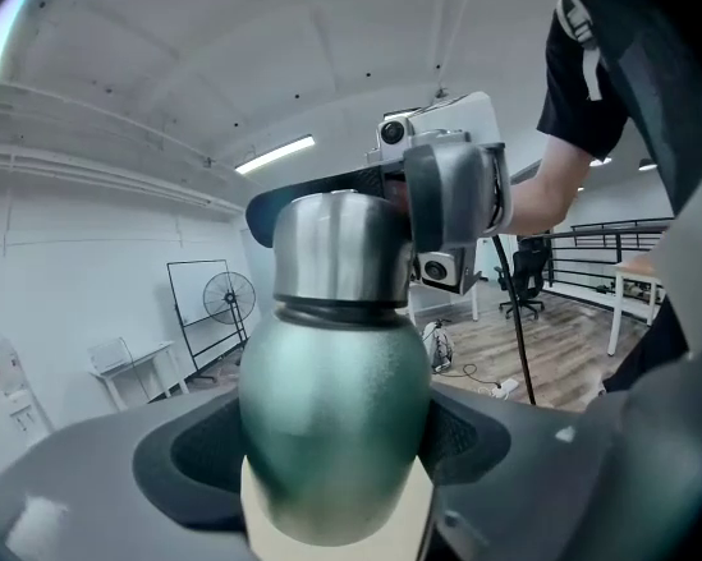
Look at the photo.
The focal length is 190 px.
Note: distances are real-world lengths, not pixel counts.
How far apart, point to point, are the spot at pixel (x=192, y=313) and the spot at pixel (x=224, y=161)? Roughly is fine. Use a full sentence.
In the real scene, the spot at pixel (x=192, y=313) and the spot at pixel (x=224, y=161) are separated by 2.8 meters, point to point.
Let me know the depth of the spot at pixel (x=173, y=300). Roughly is fine. Use a full sentence.
By my estimate, the spot at pixel (x=173, y=300) is 2.1 meters from the camera.
Range to the spot at pixel (x=192, y=313)? Roughly is fine. Use a full sentence.
Looking through the camera, the spot at pixel (x=192, y=313) is about 2.1 meters away.
Which object lies further away from the lens, the spot at pixel (x=224, y=161) or the spot at pixel (x=164, y=220)? Use a full sentence.
Comparing the spot at pixel (x=224, y=161) with the spot at pixel (x=164, y=220), the object at greater depth is the spot at pixel (x=224, y=161).
Can you estimate how far the spot at pixel (x=229, y=124) is from the spot at pixel (x=173, y=300)? Roughly is fine. Use a full sentence.
From the spot at pixel (x=173, y=300) to the spot at pixel (x=229, y=124) it is 2.8 meters.
What depth would a depth sensor at the camera report for the spot at pixel (x=200, y=343)? Roughly is fine. Use a full sentence.
The distance between the lens and the spot at pixel (x=200, y=343) is 2.4 meters.
What's the length of the vector from the spot at pixel (x=230, y=216) to the spot at pixel (x=200, y=343)? Roughly is fine. Use a full sentence.
Measured in 3D, the distance from the spot at pixel (x=230, y=216) to the spot at pixel (x=200, y=343) is 2.8 meters.
How much distance separates the camera from the spot at pixel (x=230, y=216)? Roughly is fine. Use a full sentence.
The estimated depth of the spot at pixel (x=230, y=216) from the camera is 3.7 meters.
